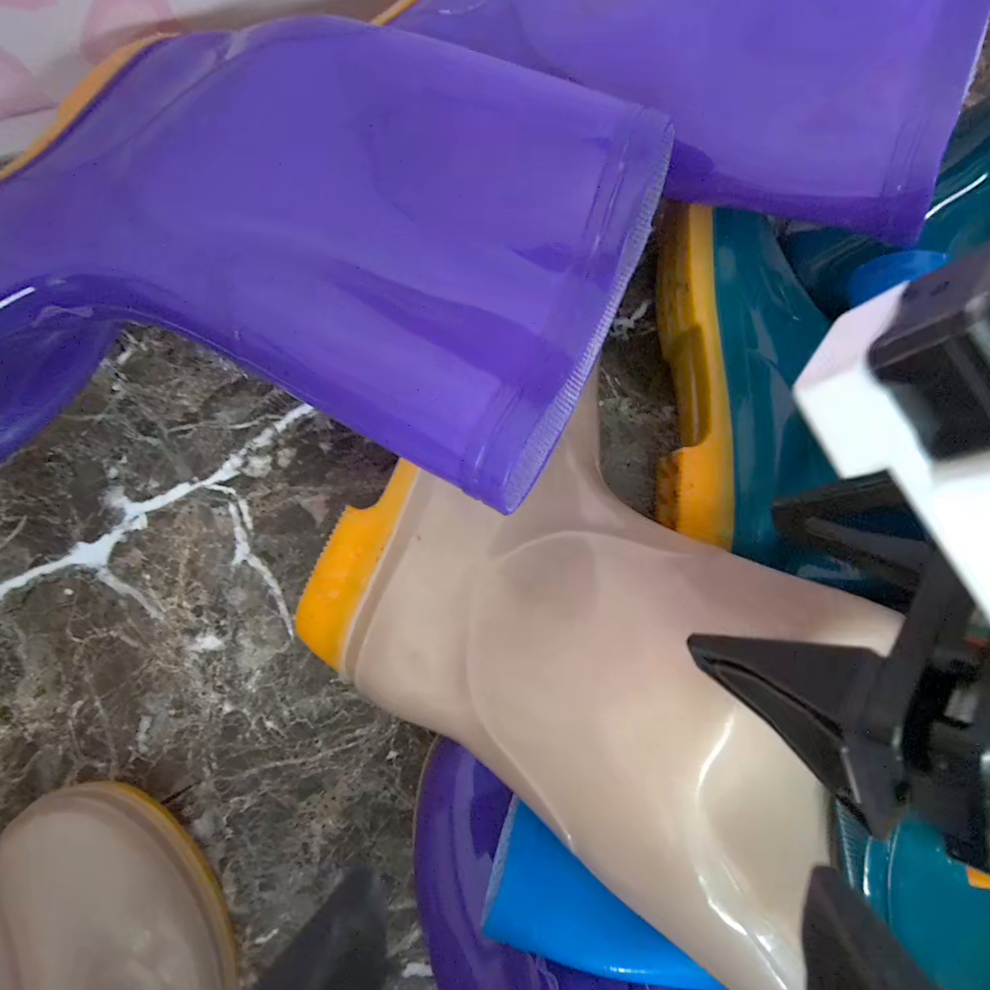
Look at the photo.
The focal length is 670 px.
Input: right or left: where does the beige boot at (108,933) have to go to get to the purple rain boot at (329,193)?
Output: Right
Input: If the robot picked up the purple rain boot at (329,193) and carried it over to the beige boot at (108,933), would it move up or down in the image?
Output: Down
Input: Moving forward 4.9 centimeters, would the gripper's fingertips go farther than the beige boot at (108,933)? True or false?
Output: False
